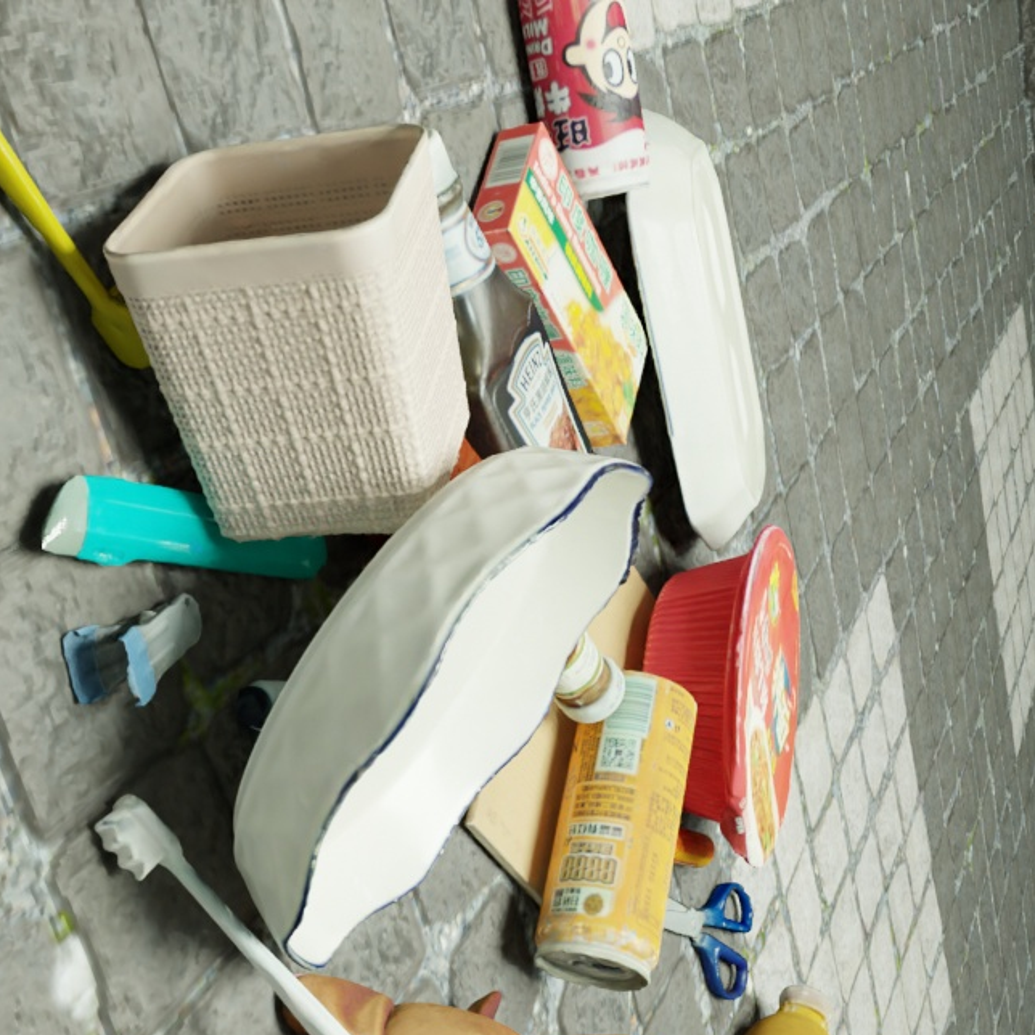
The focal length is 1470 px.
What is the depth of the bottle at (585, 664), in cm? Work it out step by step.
Edges: (456, 471), (613, 708)
Physical size ≈ 12.4 cm
Size in pixels = √((613 − 456)² + (708 − 471)²) = 284 px
Distance = focal length × physical size / size in pixels = 1470 × 12.4 / 284 = 64.2 cm
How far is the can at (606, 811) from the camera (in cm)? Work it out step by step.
Edges: (650, 673), (590, 983)
Physical size ≈ 15.2 cm
Size in pixels = √((650 − 590)² + (983 − 673)²) = 316 px
Distance = focal length × physical size / size in pixels = 1470 × 15.2 / 316 = 70.7 cm
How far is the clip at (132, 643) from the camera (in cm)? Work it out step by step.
Edges: (67, 674), (202, 631)
Physical size ≈ 4.6 cm
Size in pixels = √((202 − 67)² + (674 − 631)²) = 142 px
Distance = focal length × physical size / size in pixels = 1470 × 4.6 / 142 = 47.6 cm
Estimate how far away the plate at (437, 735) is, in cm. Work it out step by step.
Edges: (632, 461), (279, 946)
Physical size ≈ 21.1 cm
Size in pixels = √((632 − 279)² + (946 − 461)²) = 600 px
Distance = focal length × physical size / size in pixels = 1470 × 21.1 / 600 = 51.7 cm
